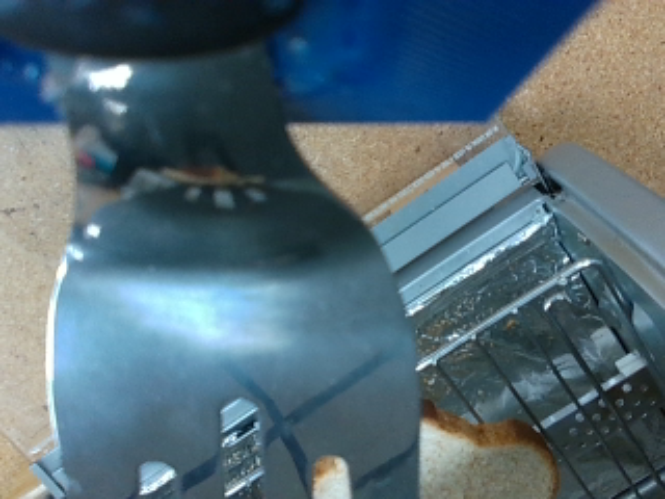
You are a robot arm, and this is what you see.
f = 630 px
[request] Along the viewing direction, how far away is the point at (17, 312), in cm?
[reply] It's roughly 36.2 centimetres from the lens.
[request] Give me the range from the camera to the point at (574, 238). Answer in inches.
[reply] That's 10.1 inches.
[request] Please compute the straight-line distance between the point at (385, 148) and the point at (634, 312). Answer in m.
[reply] ~0.158 metres
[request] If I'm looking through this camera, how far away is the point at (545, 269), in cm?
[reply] Around 27.5 centimetres.
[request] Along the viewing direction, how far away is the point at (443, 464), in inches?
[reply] Estimated at 9.7 inches.
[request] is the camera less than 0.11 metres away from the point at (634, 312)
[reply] Nope
